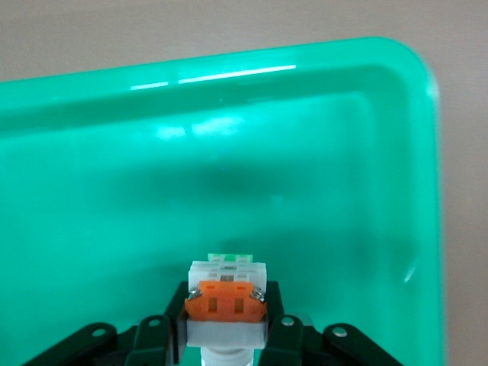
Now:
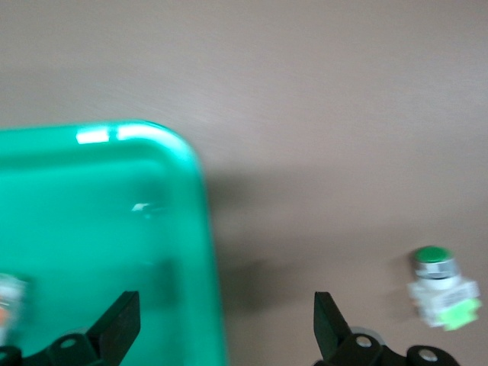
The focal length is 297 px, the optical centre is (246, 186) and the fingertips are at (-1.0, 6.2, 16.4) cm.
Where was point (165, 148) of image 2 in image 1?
[403, 77]
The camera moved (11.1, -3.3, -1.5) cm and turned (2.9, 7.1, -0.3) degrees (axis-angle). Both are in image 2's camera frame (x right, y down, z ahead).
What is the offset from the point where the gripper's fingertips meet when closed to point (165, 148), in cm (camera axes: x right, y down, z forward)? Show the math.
In image 1: (403, 77)
Lens distortion: small
Corrected for the turn = (403, 77) rotated by (-2.9, -7.1, 0.3) degrees = (357, 100)
Disparity in x = 357 − 165 = 192 px
Pixels from centre = 357 − 246 = 111 px
Depth = (focal length × move right − pixels from centre × move ahead) / disparity = (297 × 11.1 − 111 × (-1.5)) / 192 = (3296.7 − (-166.5)) / 192 = 3463.2 / 192 = 18.0 cm
Right of the camera = (x − centre x) × depth / focal length = (165 − 246) × 18.0 / 297 = -4.9 cm
Down from the camera = (y − centre y) × depth / focal length = (148 − 186) × 18.0 / 297 = -2.3 cm
From the fingertips = (right, down, depth) − fingertips = (-4.9, -2.3, 18.0) − (-1.0, 6.2, 16.4) = (-3.9, -8.5, 1.6) cm
Between the fingers? no
